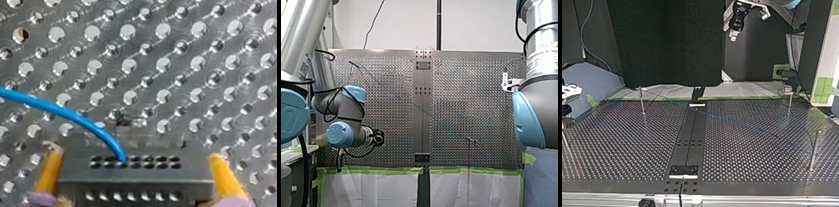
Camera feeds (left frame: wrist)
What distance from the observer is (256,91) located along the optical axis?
25.6 cm

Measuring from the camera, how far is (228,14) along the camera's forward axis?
237 mm

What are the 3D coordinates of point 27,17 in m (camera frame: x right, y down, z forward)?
(-0.061, -0.047, 0.235)

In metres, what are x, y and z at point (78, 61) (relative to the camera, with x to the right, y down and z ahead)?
(-0.034, -0.024, 0.246)

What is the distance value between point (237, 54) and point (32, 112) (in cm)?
12.7

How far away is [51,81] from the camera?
25.0 centimetres

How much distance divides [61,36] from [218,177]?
14.8cm

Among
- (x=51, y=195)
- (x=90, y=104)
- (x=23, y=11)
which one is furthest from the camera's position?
(x=90, y=104)

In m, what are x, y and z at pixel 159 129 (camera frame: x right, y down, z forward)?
(0.013, 0.016, 0.265)

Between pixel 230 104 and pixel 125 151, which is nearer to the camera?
pixel 125 151

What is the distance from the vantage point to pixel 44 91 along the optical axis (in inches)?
9.92

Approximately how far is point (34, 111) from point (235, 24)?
12.8 cm

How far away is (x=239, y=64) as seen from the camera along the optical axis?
9.81 inches

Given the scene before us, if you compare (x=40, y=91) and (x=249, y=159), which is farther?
(x=249, y=159)

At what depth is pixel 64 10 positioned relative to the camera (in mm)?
234

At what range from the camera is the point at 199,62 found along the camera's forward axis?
24.8 centimetres

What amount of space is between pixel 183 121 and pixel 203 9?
0.226ft

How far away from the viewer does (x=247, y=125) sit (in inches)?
10.43

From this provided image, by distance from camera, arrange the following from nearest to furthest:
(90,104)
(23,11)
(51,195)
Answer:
(51,195)
(23,11)
(90,104)

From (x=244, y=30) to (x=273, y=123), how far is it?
6.3 centimetres

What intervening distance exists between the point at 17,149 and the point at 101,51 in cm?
8.3

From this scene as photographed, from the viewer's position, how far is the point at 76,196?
0.366 feet

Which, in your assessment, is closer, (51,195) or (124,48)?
(51,195)
